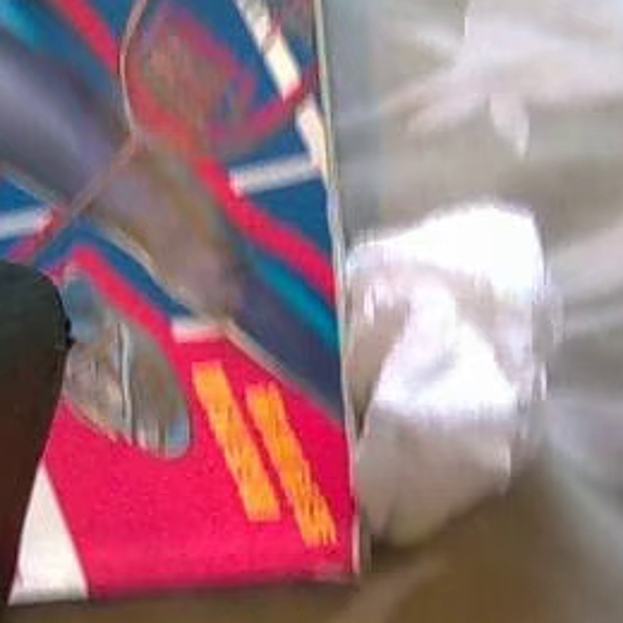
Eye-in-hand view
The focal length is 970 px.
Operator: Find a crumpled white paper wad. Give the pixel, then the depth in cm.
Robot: (437, 363), 15.7 centimeters
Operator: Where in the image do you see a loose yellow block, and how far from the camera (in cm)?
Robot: I can't spot any loose yellow block.
